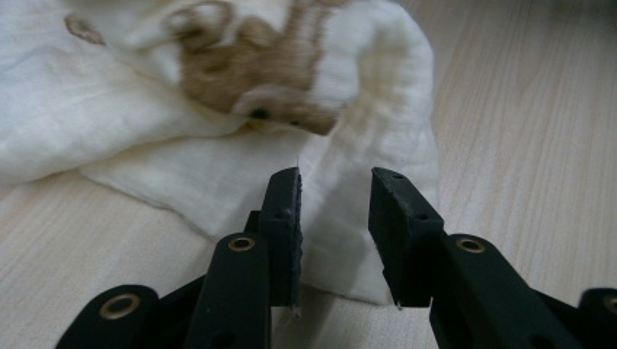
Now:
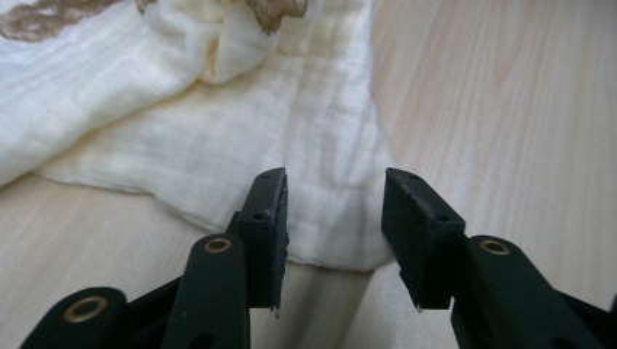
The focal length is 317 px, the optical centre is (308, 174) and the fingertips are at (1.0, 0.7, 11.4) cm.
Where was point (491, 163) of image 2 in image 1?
[510, 170]
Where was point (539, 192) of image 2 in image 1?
[554, 198]
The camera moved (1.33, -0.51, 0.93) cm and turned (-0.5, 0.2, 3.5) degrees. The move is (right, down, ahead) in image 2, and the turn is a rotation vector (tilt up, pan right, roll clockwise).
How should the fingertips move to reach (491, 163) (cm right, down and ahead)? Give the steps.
Same point in image 1: (510, 170)
Lens distortion: small
Without the rotation = (510, 170) rotated by (0.5, -0.2, -3.5) degrees = (508, 155)
Shift in x = 508 - 491 = 17 px
Pixels from centre = 508 - 308 = 200 px
Depth = (focal length * move right - pixels from centre * move ahead) / shift = (317 * 1.33 - 200 * 0.93) / 17 = (421.61 - 186) / 17 = 235.61 / 17 = 13.9 cm
Right of the camera = (x - centre x) * depth / focal length = (491 - 308) * 13.9 / 317 = 8.0 cm
Down from the camera = (y - centre y) * depth / focal length = (163 - 174) * 13.9 / 317 = -0.5 cm
From the fingertips = (right, down, depth) - fingertips = (8.0, -0.5, 13.9) - (1.0, 0.7, 11.4) = (7.0, -1.2, 2.5) cm
Between the fingers? no
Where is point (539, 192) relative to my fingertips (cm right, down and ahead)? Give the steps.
Same point in image 1: (554, 198)
Lens distortion: small
Without the rotation = (554, 198) rotated by (0.5, -0.2, -3.5) degrees = (553, 180)
Shift in x = 553 - 539 = 14 px
Pixels from centre = 553 - 308 = 245 px
Depth = (focal length * move right - pixels from centre * move ahead) / shift = (317 * 1.33 - 245 * 0.93) / 14 = (421.61 - 227.85) / 14 = 193.76 / 14 = 13.8 cm
Right of the camera = (x - centre x) * depth / focal length = (539 - 308) * 13.8 / 317 = 10.1 cm
Down from the camera = (y - centre y) * depth / focal length = (192 - 174) * 13.8 / 317 = 0.8 cm
From the fingertips = (right, down, depth) - fingertips = (10.1, 0.8, 13.8) - (1.0, 0.7, 11.4) = (9.1, 0.1, 2.4) cm
Between the fingers? no
